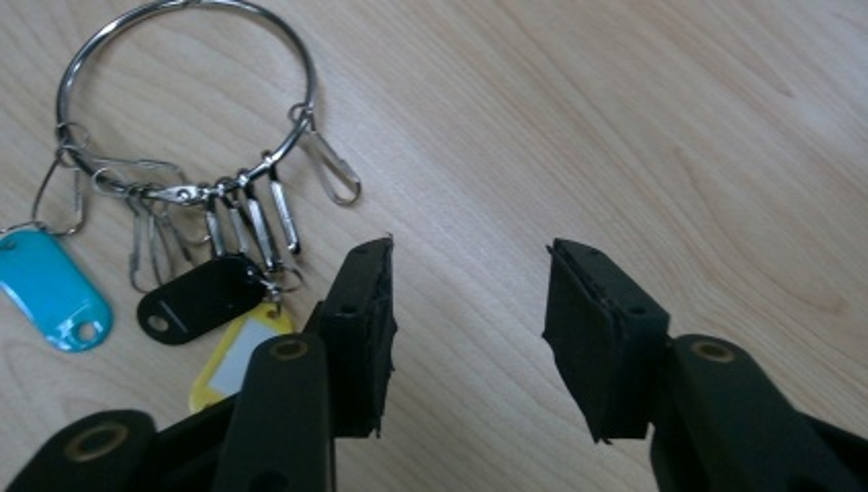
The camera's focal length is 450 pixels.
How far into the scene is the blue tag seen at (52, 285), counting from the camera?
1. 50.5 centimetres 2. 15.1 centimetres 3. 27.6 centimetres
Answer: 2.
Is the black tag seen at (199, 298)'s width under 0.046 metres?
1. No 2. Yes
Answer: 2.
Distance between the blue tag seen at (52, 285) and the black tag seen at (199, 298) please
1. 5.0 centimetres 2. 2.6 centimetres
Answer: 1.
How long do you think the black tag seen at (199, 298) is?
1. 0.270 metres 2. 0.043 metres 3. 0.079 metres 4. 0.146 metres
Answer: 2.
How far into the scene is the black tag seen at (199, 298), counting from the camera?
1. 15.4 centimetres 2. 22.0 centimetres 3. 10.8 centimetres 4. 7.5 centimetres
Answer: 1.
